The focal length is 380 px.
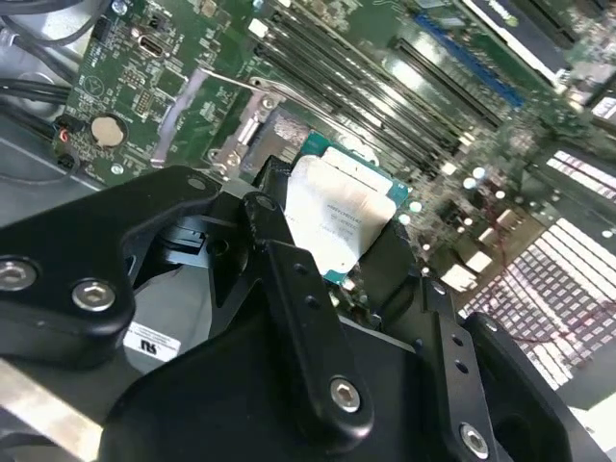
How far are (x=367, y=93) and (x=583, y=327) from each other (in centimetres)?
18.4

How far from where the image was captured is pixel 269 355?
74 mm

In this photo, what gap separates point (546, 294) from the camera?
23.5 cm

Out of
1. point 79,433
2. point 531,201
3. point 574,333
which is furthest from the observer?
point 531,201

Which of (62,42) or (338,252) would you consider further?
(62,42)

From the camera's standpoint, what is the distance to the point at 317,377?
0.210 ft

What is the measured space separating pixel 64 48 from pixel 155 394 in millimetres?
269

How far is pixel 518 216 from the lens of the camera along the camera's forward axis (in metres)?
0.276

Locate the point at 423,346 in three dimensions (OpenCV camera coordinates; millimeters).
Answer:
(29, 30, 96)

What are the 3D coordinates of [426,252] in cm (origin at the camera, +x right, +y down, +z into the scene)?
(9.7, 2.0, 30.7)

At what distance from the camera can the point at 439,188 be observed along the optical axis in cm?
28.1

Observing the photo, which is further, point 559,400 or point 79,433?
point 559,400

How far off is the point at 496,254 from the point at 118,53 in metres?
0.291

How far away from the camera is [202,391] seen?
0.062 m

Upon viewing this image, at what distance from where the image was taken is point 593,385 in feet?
0.615

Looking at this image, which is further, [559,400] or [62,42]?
[62,42]

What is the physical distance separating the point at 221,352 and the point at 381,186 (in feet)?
0.312

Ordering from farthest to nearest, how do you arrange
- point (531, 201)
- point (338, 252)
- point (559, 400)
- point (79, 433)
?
1. point (531, 201)
2. point (338, 252)
3. point (559, 400)
4. point (79, 433)

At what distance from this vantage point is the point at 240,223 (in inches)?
4.35

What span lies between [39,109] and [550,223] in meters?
0.360

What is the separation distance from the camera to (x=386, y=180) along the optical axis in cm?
14.4

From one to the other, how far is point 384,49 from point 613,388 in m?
0.218

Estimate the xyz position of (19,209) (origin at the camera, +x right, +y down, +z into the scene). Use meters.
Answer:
(-0.161, -0.011, 0.212)
